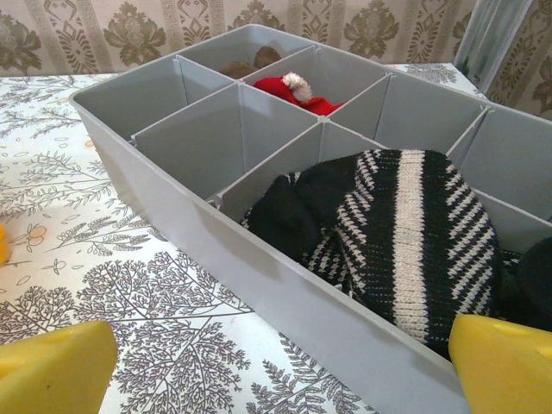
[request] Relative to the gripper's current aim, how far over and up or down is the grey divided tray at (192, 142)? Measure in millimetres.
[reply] left: 49 mm, then up: 23 mm
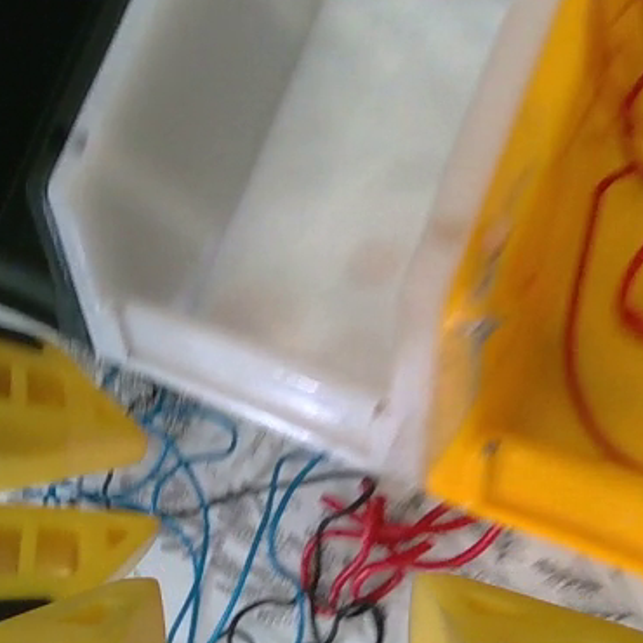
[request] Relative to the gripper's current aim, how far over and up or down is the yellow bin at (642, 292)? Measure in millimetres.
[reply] right: 105 mm, then up: 4 mm
